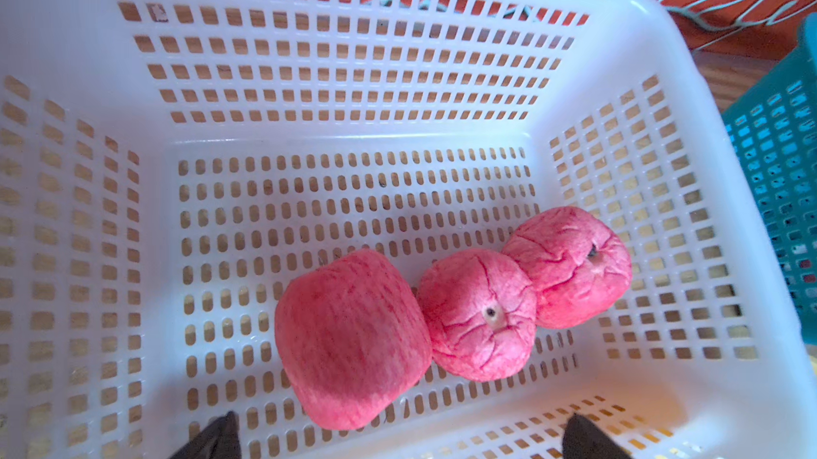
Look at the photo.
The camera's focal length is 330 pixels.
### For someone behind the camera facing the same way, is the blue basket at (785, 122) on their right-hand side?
yes

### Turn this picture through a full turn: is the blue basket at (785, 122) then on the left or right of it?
right

